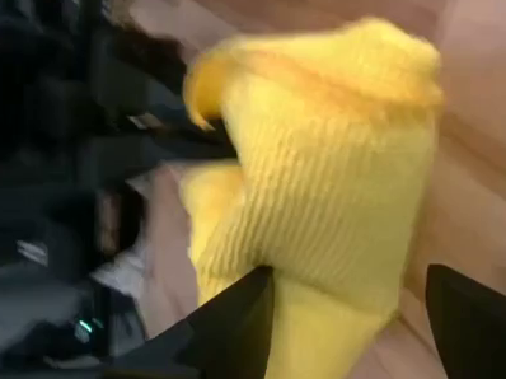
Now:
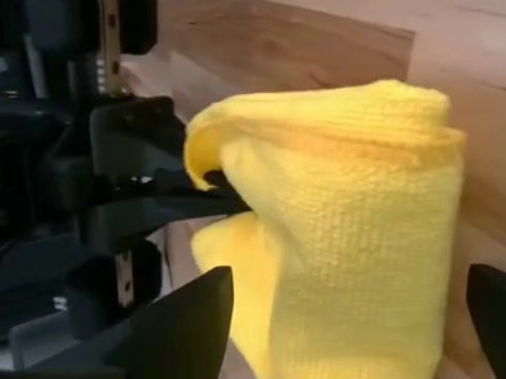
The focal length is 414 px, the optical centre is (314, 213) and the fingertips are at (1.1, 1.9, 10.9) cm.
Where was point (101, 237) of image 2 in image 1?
[91, 171]
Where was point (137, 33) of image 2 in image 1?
out of view
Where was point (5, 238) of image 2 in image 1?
out of view
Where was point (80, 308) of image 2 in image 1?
[62, 246]
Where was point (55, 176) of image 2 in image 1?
[47, 97]
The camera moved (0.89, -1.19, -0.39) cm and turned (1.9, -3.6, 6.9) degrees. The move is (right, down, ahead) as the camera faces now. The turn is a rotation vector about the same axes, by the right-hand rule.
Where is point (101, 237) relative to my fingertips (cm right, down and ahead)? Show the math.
Same point in image 1: (91, 171)
Lens distortion: small
With the camera's turn undone = (91, 171) rotated by (-1.9, 3.6, -6.9) degrees = (121, 211)
Parallax in y = 211 - 237 = -26 px
Pixels from centre = 211 - 213 = -2 px
Depth = (focal length * move down - pixels from centre * move ahead) / parallax = (414 * (-1.19) - (-2) * (-0.39)) / (-26) = (-492.66 - 0.78) / (-26) = -493.44 / (-26) = 19.0 cm
Right of the camera = (x - centre x) * depth / focal length = (101 - 314) * 19.0 / 414 = -9.8 cm
Down from the camera = (y - centre y) * depth / focal length = (237 - 213) * 19.0 / 414 = 1.1 cm
From the fingertips = (right, down, depth) - fingertips = (-9.8, 1.1, 19.0) - (1.1, 1.9, 10.9) = (-10.9, -0.8, 8.1) cm
If I closed now, would that point be between the fingertips? no
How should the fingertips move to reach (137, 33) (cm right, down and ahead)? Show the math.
Same point in image 1: out of view, so can't triangulate
Depth ~ 19.2 cm
Right of the camera = (x - centre x) * depth / focal length = (137 - 314) * 19.2 / 414 = -8.2 cm
Down from the camera = (y - centre y) * depth / focal length = (33 - 213) * 19.2 / 414 = -8.3 cm
From the fingertips = (right, down, depth) - fingertips = (-8.2, -8.3, 19.2) - (1.1, 1.9, 10.9) = (-9.3, -10.2, 8.3) cm
If I closed now, would that point be between the fingertips? no
